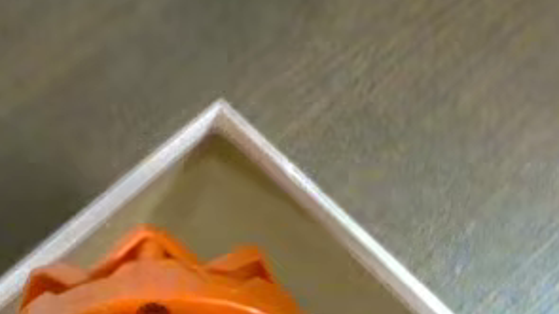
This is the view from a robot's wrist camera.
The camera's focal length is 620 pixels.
[request] what's the real distance point (126, 279) to point (362, 144)
Use inches. A rough figure will do. Just the number.
[reply] 9
[request] what's the real distance point (453, 267) to point (406, 161)
Use inches. A rough figure will do. Just the number.
[reply] 2
[request] what's the real distance point (209, 301) to point (82, 178)
Use inches. A rough figure will do. Just the number.
[reply] 8
[request] quick q: point (406, 161) farther from cam than point (209, 301)? Write 1 for yes and 0 for no.
[reply] 1
